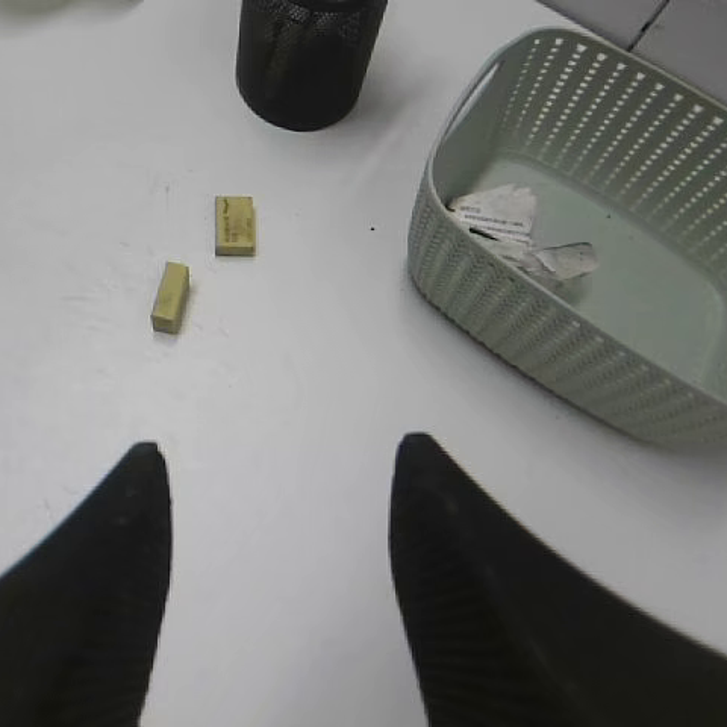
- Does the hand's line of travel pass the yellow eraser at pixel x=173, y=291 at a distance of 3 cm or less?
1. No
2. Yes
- 1
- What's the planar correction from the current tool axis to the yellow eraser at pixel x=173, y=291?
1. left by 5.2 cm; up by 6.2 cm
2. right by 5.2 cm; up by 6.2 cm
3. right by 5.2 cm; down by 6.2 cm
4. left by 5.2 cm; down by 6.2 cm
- 4
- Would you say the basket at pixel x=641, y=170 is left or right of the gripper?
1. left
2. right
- 2
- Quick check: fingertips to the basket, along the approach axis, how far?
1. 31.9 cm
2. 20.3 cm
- 1
